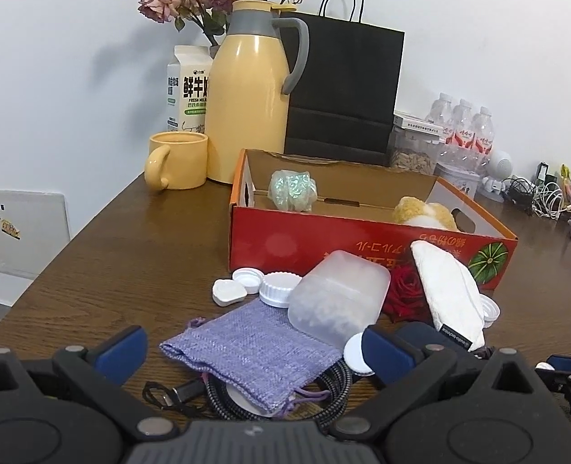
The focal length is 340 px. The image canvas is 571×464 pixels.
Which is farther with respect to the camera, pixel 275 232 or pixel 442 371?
pixel 275 232

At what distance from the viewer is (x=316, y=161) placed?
0.505 m

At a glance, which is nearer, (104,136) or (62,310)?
(62,310)

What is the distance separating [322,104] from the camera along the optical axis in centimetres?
64.3

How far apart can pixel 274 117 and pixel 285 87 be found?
0.052m

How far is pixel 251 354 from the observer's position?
19.5cm

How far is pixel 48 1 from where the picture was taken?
56.6 cm

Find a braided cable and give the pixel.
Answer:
(332, 387)

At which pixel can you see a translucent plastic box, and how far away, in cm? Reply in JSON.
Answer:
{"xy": [339, 296], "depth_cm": 23.9}

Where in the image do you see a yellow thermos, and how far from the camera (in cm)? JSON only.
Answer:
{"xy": [248, 97], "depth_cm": 49.2}

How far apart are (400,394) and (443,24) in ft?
2.886

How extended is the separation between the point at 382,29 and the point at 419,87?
21.1 centimetres

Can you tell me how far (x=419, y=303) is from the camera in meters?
0.280

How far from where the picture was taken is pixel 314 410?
175 mm

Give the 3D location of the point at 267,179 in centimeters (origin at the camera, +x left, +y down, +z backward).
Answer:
(2.6, -8.0, -51.2)

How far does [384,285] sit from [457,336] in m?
0.076

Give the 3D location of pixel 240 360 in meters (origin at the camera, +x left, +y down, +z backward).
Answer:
(0.025, 0.074, -0.184)

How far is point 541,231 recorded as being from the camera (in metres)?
0.632

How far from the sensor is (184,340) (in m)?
0.197

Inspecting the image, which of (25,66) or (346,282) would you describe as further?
(25,66)

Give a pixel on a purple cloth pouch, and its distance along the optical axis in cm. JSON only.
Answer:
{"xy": [253, 354], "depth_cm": 19.4}
